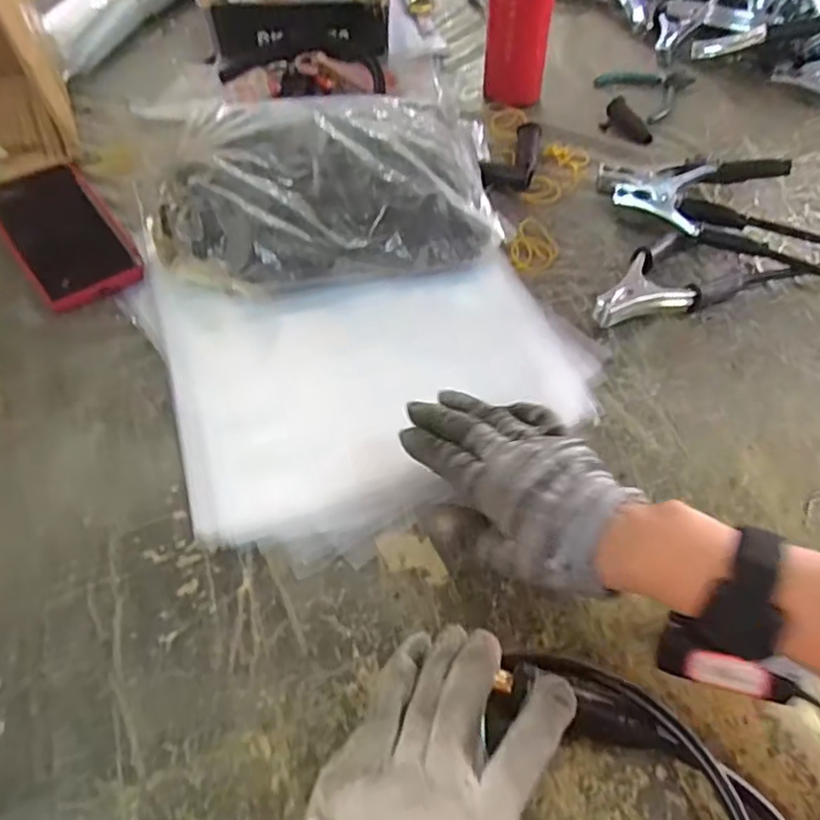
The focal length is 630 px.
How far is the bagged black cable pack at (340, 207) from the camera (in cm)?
53.2
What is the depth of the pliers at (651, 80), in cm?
71.7
